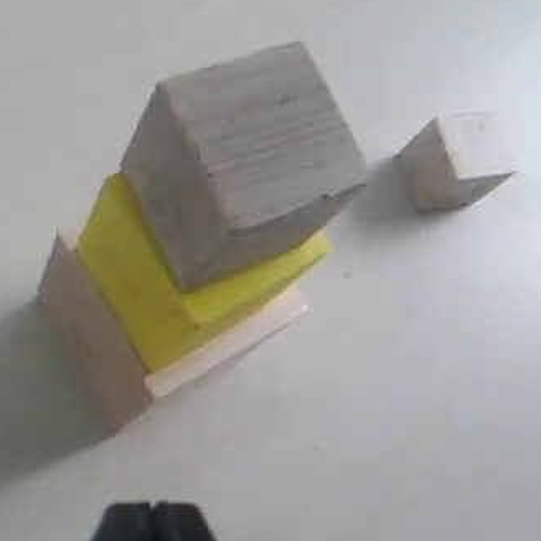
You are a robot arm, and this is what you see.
Which one is farther, camera-wise: the top cube at (241, 162) or the yellow cube at (167, 322)? -> The yellow cube
Work out how far the yellow cube at (167, 322) is from the top cube at (241, 162). In inches, please. -> 2.8 inches
Does the top cube at (241, 162) stretch wider than 5.2 inches? -> No
